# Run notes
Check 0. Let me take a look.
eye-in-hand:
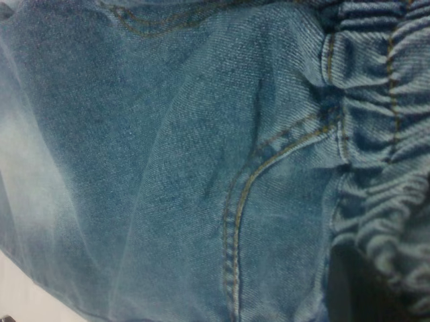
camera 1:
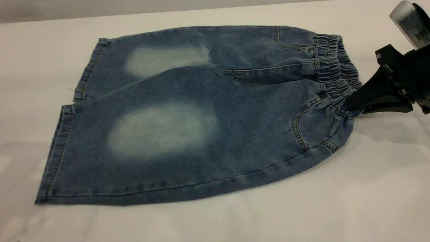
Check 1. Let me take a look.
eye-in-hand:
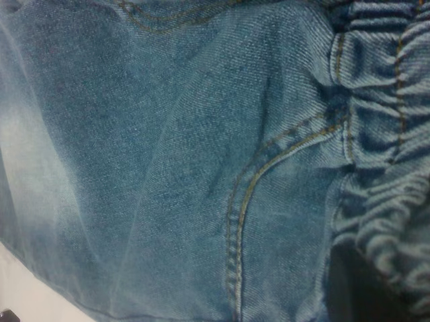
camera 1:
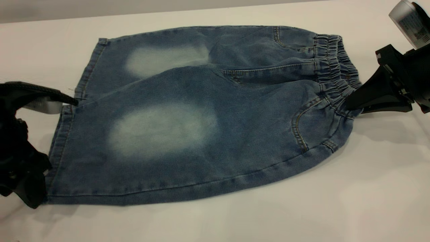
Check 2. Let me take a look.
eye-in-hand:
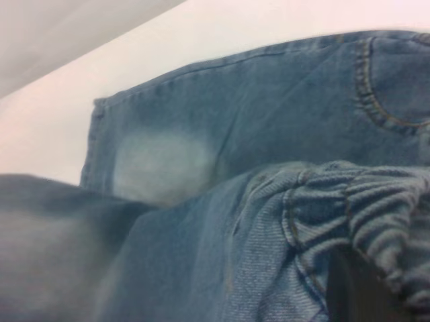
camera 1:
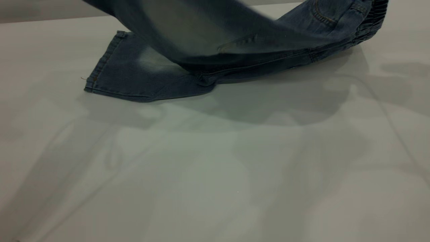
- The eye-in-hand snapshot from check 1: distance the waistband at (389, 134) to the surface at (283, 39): 2.1 inches.
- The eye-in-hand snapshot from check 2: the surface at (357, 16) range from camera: 12.3 inches.
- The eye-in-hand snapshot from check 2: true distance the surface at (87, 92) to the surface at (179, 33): 7.0 inches.
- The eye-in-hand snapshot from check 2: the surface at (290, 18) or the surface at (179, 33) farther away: The surface at (179, 33).
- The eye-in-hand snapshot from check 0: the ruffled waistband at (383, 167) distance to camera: 4.9 inches.
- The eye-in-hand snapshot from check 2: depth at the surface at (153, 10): 20.5 inches.
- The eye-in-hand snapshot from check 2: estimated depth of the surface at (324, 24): 13.0 inches.
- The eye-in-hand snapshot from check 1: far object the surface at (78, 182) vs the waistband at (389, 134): The surface at (78, 182).
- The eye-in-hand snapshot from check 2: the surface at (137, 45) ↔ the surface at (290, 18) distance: 8.5 inches.
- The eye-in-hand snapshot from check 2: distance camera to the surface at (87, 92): 22.0 inches.
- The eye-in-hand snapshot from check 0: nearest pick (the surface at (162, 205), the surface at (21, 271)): The surface at (162, 205).
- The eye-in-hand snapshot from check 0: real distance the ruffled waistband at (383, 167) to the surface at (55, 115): 8.6 inches.
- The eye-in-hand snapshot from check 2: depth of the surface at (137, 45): 19.7 inches.
